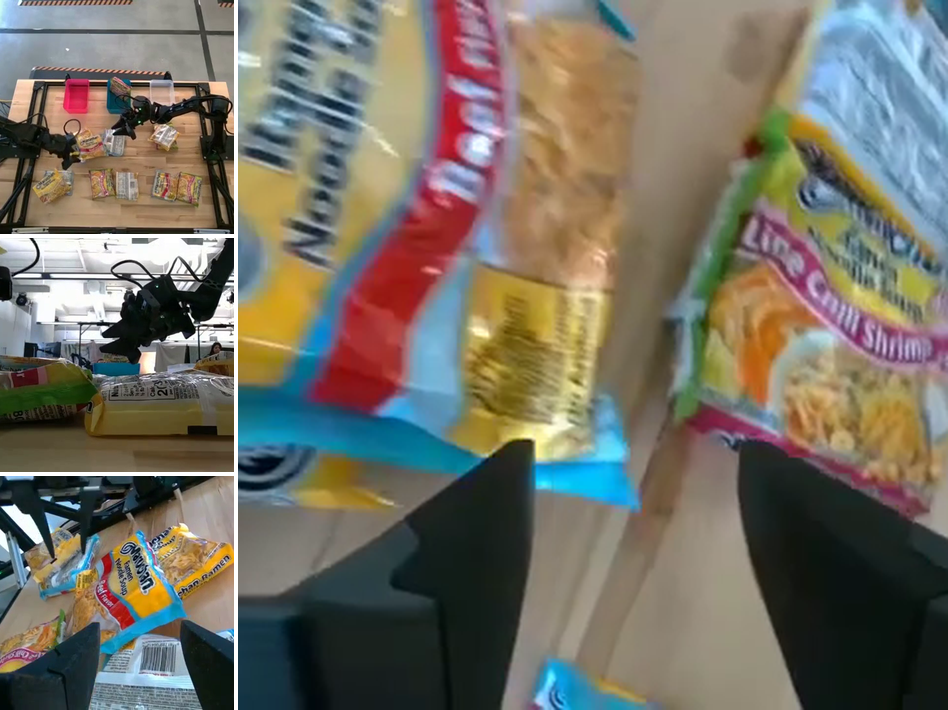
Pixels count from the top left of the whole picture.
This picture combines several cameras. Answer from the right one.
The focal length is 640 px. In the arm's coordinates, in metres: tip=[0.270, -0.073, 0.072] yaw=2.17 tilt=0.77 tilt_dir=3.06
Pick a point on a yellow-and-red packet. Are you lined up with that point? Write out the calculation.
Yellow-and-red packet: pixel (248, 217)
Where the gripper would land if lowered vertically: (579, 476)
Offset right in the picture ≈ -0.064 m
Offset up in the picture ≈ 0.041 m
Picture right, in the arm's axes = (cos(yaw), sin(yaw)) = (cos(2.17), sin(2.17)) = (-0.564, 0.826)
Picture up, in the arm's axes = (-sin(yaw), cos(yaw)) = (-0.826, -0.564)
Move = offset right × picture right + offset up × picture up = -0.064 × (-0.564, 0.826) + 0.041 × (-0.826, -0.564) = (0.002, -0.076) m
Goal = tip + move = (0.270, -0.073) + (0.002, -0.076) = (0.272, -0.149) m
Length of the move = √(0.002² + (-0.076)²) = 0.076 m
Lined up (within 0.02 m)? 0.076 ≥ 0.02, so no
